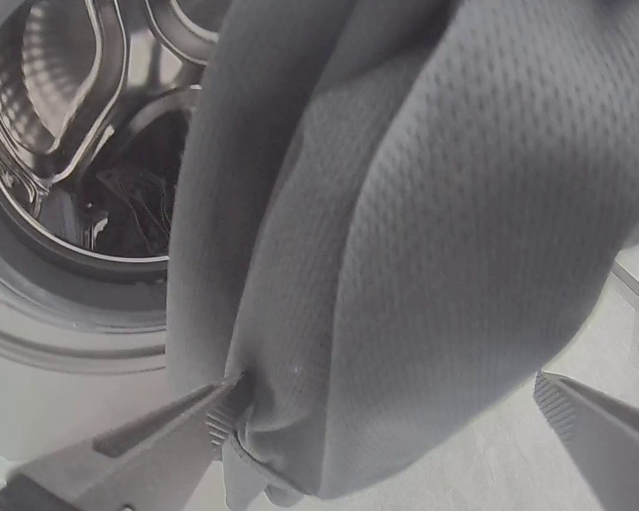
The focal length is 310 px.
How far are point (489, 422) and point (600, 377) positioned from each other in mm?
695

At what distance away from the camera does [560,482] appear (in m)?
0.545

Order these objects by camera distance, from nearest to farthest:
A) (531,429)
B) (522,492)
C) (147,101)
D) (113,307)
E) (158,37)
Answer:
(113,307)
(158,37)
(147,101)
(522,492)
(531,429)

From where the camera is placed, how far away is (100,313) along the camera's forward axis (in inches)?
10.21

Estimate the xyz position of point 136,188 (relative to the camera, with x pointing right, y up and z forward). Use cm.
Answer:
(-21.6, 7.3, 34.8)

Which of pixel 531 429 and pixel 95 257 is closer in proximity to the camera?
pixel 95 257

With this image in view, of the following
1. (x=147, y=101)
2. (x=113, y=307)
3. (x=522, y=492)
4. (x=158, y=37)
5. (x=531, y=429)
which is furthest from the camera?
(x=531, y=429)

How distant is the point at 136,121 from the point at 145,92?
4.7 cm

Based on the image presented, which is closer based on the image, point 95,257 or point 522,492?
point 95,257

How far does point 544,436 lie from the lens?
64.7cm

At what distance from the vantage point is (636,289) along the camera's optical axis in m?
1.688

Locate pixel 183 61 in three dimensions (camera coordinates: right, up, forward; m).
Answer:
(-0.194, 0.253, 0.370)

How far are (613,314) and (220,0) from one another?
218.2cm

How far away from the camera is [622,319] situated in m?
1.309

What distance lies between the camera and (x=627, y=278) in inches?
69.13

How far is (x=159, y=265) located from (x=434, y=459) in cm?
61.4

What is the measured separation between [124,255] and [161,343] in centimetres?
10.3

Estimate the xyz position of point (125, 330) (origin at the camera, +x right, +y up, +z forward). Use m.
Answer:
(-0.183, -0.072, 0.280)

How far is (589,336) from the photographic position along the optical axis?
1069 millimetres

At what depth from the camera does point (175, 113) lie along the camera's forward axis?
16.77 inches

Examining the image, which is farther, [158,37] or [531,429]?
[531,429]

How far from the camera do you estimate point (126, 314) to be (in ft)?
0.908

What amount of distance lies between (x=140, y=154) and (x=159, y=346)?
287mm
